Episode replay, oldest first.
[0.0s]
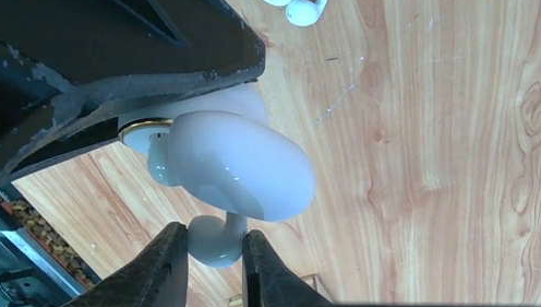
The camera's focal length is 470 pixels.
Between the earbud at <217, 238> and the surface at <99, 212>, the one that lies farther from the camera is the surface at <99, 212>.
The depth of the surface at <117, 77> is 3.5in.
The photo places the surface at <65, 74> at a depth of 3.1in.
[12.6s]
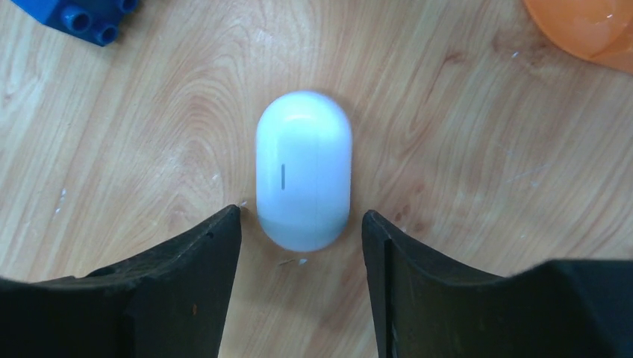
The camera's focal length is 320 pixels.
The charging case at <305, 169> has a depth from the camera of 5.1in.
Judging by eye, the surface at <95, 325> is 2.1in from the camera.
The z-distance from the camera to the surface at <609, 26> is 4.9in.
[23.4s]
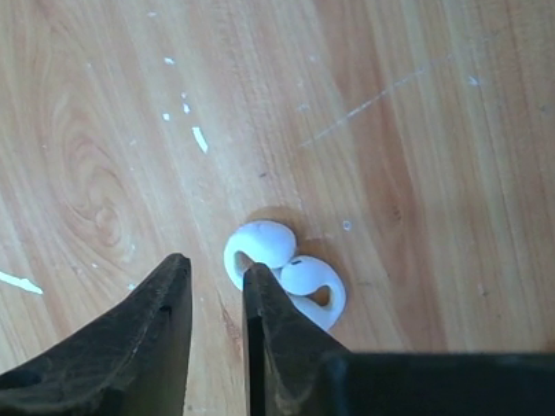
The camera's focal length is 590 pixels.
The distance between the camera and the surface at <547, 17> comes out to 6.1in.
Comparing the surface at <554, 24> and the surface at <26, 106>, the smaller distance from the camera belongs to the surface at <554, 24>.
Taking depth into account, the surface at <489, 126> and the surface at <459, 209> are 1.0in apart.
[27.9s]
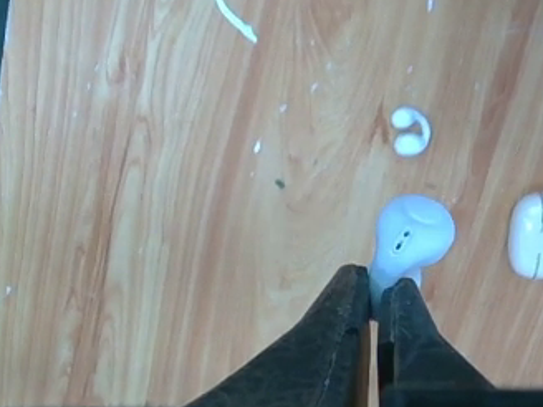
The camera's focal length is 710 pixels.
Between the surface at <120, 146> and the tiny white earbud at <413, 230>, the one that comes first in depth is the tiny white earbud at <413, 230>.
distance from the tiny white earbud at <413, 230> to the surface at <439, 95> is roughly 11.0in
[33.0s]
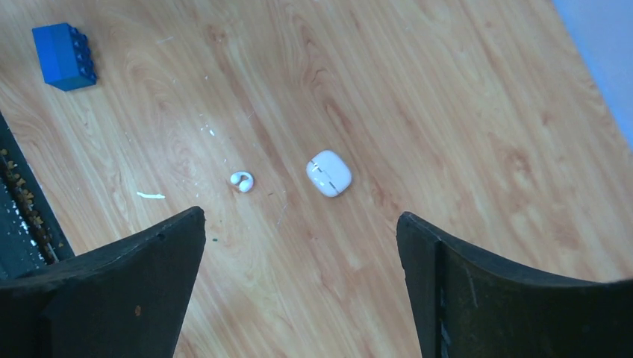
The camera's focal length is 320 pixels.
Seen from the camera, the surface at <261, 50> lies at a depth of 16.1in.
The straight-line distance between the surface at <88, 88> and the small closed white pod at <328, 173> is 12.3in.
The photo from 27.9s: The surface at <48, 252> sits 17.1in from the camera.
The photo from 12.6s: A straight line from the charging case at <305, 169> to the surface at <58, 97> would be 4.8in long.
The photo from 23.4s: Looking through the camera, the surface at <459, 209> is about 7.0in away.
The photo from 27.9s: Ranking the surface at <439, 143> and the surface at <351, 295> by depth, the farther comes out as the surface at <439, 143>.
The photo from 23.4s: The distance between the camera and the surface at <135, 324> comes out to 3.9in.
